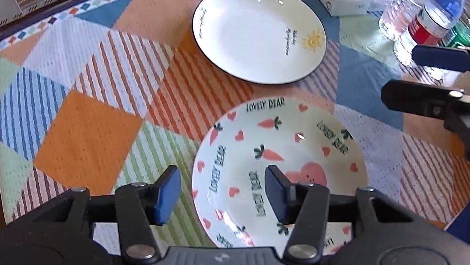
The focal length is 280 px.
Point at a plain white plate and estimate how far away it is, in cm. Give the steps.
Pixel: (259, 34)
Edge pixels: (194, 12), (324, 55)
Span in pixels = sqrt((324 - 194)**2 + (55 - 12)**2) = 137 px
Real span ~ 20.4 cm
Depth = focal length * real span / span in pixels = 280 * 20.4 / 137 = 41.7 cm
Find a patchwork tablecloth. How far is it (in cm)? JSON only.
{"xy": [83, 133], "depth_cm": 33.2}
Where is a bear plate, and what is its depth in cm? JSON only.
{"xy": [290, 152], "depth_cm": 31.2}
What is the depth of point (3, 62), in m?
0.377
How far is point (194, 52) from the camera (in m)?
0.402
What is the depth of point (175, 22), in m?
0.429
